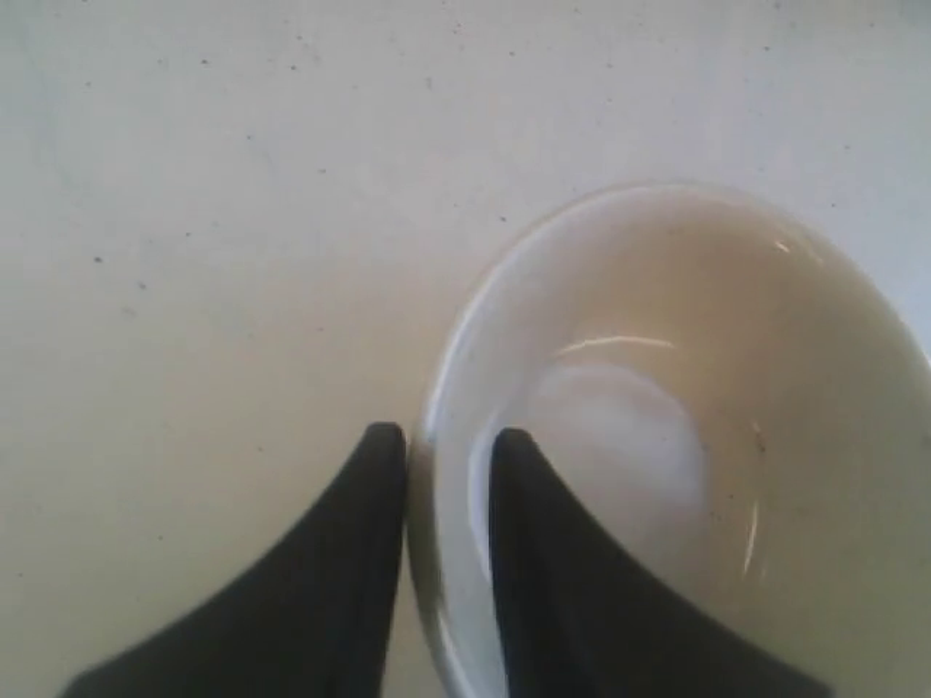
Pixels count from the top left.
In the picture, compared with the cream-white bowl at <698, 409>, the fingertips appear lower.
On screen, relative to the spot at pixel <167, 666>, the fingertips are higher.
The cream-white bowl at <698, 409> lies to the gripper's right.
